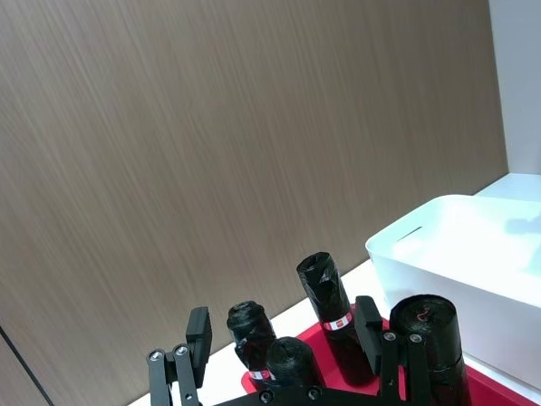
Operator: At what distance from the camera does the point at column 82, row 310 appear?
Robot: 483 mm
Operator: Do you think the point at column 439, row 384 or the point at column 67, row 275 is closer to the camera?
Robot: the point at column 439, row 384
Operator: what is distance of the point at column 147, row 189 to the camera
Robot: 497 mm
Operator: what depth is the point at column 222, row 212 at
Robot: 551 mm
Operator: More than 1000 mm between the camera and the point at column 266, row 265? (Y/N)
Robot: N
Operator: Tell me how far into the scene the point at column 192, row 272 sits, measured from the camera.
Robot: 544 mm
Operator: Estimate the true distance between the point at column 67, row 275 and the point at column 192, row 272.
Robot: 168 mm
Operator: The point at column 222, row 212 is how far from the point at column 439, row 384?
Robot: 367 mm
